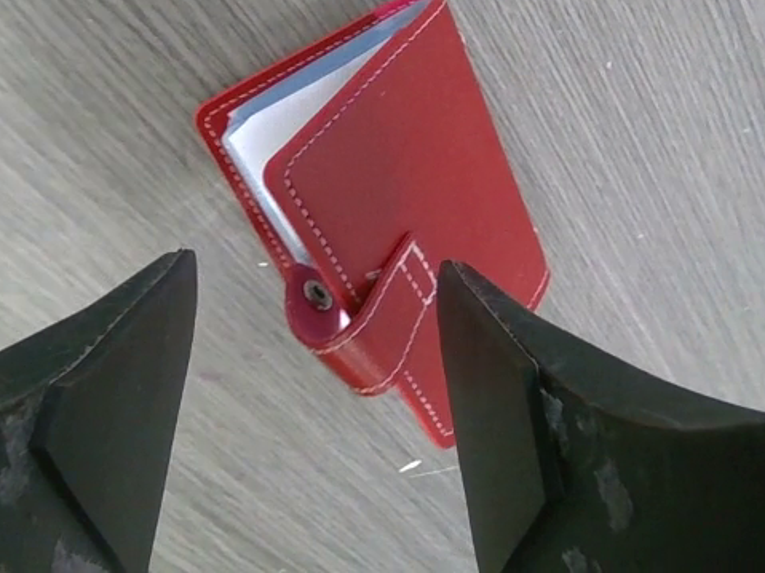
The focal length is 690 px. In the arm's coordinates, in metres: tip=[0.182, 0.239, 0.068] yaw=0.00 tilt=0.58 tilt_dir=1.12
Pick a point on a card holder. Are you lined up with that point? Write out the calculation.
Card holder: at (350, 138)
Where the gripper would land: (301, 257)
Error right in the picture ≈ 0.014 m
Error up in the picture ≈ 0.023 m
Picture right, in the arm's axes = (cos(yaw), sin(yaw)) = (cos(0.00), sin(0.00)) = (1.000, 0.000)
Picture up, in the arm's axes = (-sin(yaw), cos(yaw)) = (0.000, 1.000)
Move = error right × picture right + error up × picture up = 0.014 × (1.000, 0.000) + 0.023 × (0.000, 1.000) = (0.014, 0.023) m
Goal = tip + move = (0.182, 0.239) + (0.014, 0.023) = (0.196, 0.262) m
Length of the move = √(0.014² + 0.023²) = 0.027 m
Lined up (within 0.02 m)? 0.027 ≥ 0.02, so no
